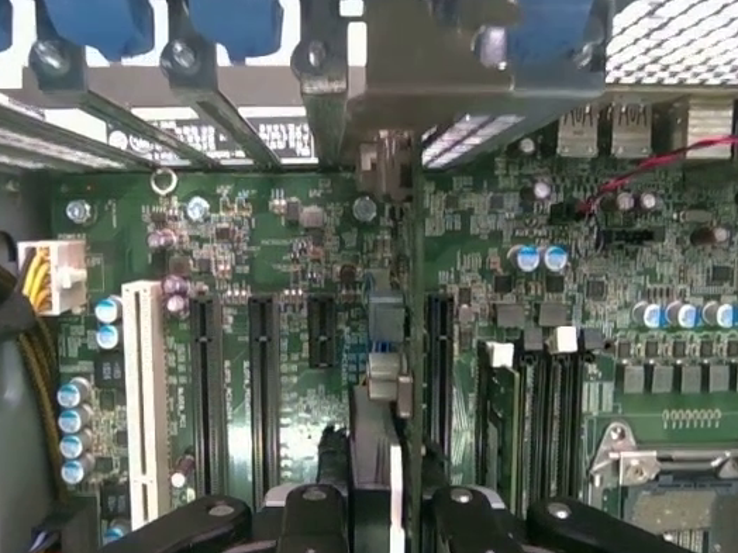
Say the depth of the motherboard at <264, 256>. (Unit: mm)
Answer: 194 mm
Depth ordering question: the spot at <410, 116> in front of the spot at <95, 252> relative to the camera? Answer yes or no.
Answer: yes
Find which of the spot at <706, 484> and the spot at <247, 534> lies farther from the camera.
Answer: the spot at <706, 484>
